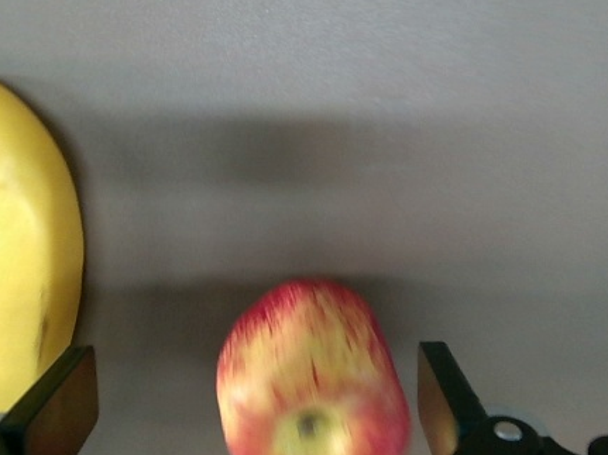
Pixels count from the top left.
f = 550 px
With x set to the apple's center column, would img[:, :x] contain the banana's center?
yes

Seen from the camera, which direction should I sweep my arm to get from the banana over to the apple: right or left?
right

If y increases upward from the bottom of the image, is the y of the banana minus the y of the apple negative or positive?
positive

Moving your eyes downward from the top of the picture, which do you hit first: the apple or the banana?
the banana

